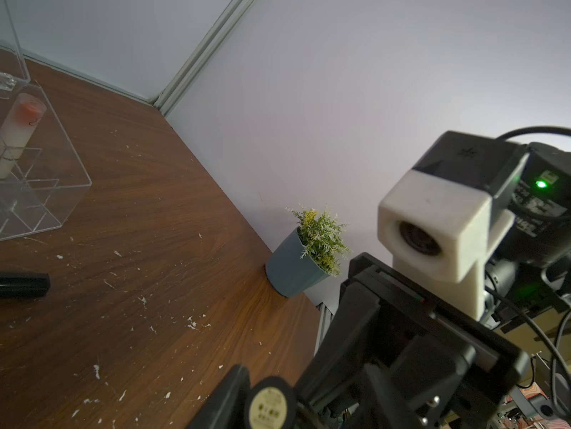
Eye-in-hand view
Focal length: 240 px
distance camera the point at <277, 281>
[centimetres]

54.2 centimetres

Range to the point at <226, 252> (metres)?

0.496 metres

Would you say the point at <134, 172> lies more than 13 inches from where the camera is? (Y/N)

Y

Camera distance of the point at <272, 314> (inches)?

18.7 inches

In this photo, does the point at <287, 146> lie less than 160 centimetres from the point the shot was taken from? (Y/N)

Y

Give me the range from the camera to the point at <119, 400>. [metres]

0.221 metres

